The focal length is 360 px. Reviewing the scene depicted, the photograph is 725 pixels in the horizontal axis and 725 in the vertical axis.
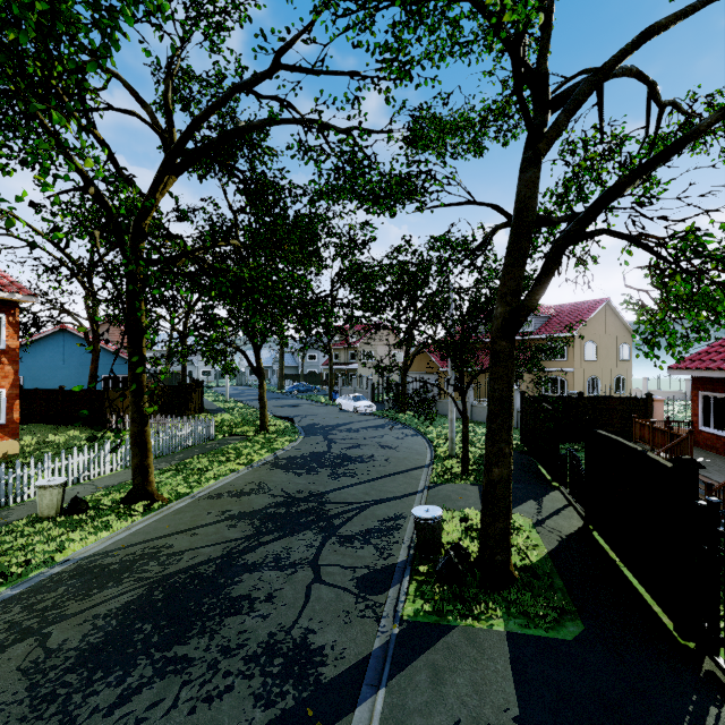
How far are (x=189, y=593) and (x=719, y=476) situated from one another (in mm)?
13564

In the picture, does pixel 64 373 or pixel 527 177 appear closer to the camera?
pixel 527 177

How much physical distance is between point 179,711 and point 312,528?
487cm

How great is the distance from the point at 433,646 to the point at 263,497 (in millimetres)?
7160

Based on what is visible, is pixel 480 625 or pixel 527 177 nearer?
pixel 480 625

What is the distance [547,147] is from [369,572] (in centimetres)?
883

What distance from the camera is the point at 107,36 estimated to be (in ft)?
12.5

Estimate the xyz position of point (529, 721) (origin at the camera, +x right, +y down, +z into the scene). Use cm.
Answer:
(190, 409, 413)

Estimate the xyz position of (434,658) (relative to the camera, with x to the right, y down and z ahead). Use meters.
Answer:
(1.01, 4.15, 5.08)

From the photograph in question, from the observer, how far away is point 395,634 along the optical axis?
5586 millimetres

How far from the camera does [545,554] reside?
768 centimetres

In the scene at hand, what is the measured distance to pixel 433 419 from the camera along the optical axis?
39.9ft

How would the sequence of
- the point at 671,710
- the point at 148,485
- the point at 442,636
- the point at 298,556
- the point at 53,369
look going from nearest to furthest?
1. the point at 671,710
2. the point at 442,636
3. the point at 298,556
4. the point at 148,485
5. the point at 53,369

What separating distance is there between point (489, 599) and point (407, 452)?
34.8 ft

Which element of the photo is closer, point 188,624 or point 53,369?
point 188,624

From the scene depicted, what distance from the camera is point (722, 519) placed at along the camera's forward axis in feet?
27.3

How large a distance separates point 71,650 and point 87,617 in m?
0.74

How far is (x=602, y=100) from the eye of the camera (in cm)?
764

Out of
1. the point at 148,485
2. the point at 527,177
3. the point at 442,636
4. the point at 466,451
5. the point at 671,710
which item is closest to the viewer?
the point at 671,710

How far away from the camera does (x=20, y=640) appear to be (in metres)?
5.45

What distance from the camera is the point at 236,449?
17000 millimetres

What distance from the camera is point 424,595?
6.51 metres

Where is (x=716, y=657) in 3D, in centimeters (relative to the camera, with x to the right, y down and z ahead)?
(463, 386, 474)
